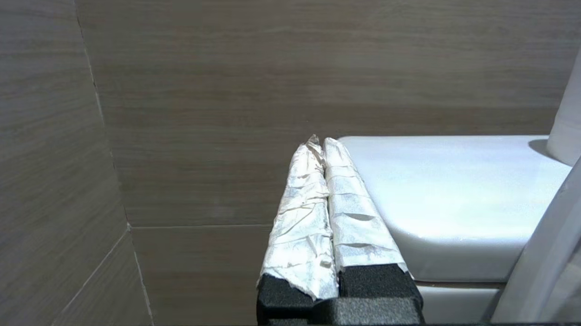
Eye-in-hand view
more remote of the spot at column 436, row 265 and the tiled wall @ column 203, row 111:
the tiled wall @ column 203, row 111
the spot at column 518, row 109 depth (from camera):
40.3 centimetres
d(the tiled wall @ column 203, row 111, the spot at column 384, row 117):
23.6 centimetres
closest between the spot at column 483, row 85 and the spot at column 567, row 142:
the spot at column 567, row 142
lens-to-spot at column 126, row 159 distance:
39.9 centimetres
